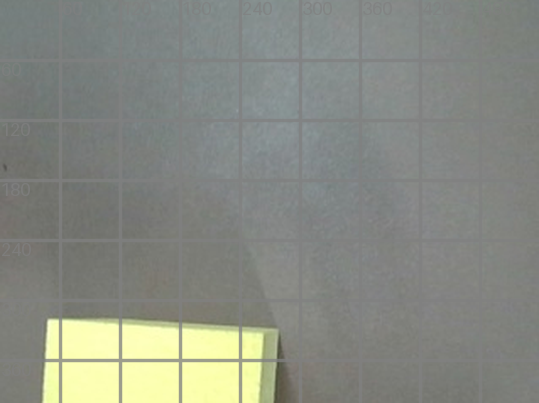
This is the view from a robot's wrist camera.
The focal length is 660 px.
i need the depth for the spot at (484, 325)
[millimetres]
228
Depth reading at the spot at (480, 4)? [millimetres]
248
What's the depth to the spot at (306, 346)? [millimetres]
232
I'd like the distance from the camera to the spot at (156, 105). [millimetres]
252
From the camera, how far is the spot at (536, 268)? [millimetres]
230
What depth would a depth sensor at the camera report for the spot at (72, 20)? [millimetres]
260
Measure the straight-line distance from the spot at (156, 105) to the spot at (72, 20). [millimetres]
47
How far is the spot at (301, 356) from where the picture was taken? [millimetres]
232
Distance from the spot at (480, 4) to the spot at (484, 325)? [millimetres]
117
